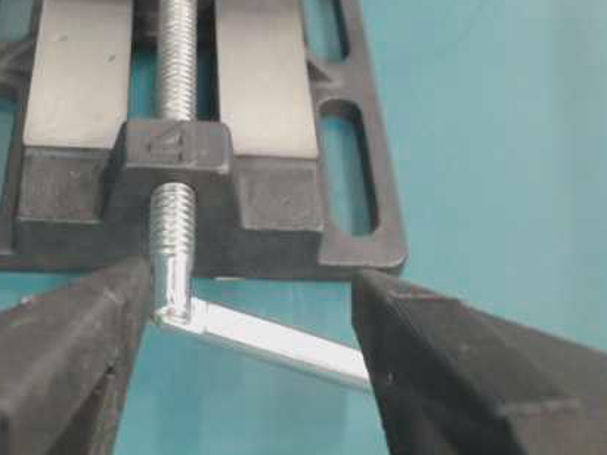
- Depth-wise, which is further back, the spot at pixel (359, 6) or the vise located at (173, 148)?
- the spot at pixel (359, 6)
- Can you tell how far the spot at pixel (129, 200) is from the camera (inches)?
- 11.3 inches
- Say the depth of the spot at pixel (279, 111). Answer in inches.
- 13.4 inches
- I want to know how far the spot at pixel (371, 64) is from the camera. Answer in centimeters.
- 40.1 centimeters
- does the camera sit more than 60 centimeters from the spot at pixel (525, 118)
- no
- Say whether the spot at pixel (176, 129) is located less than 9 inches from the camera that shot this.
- no
